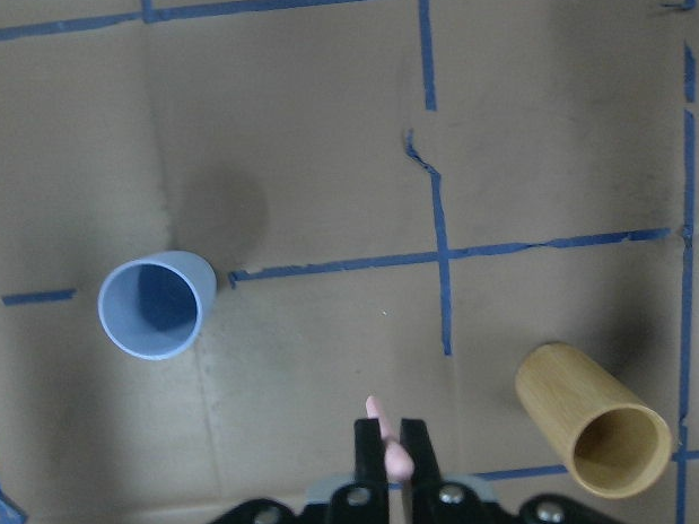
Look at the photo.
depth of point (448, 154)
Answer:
0.481 m.
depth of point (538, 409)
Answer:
0.466 m.
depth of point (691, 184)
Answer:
0.487 m.
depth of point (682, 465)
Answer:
0.547 m.
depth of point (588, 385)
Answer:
0.427 m.
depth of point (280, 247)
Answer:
0.499 m.
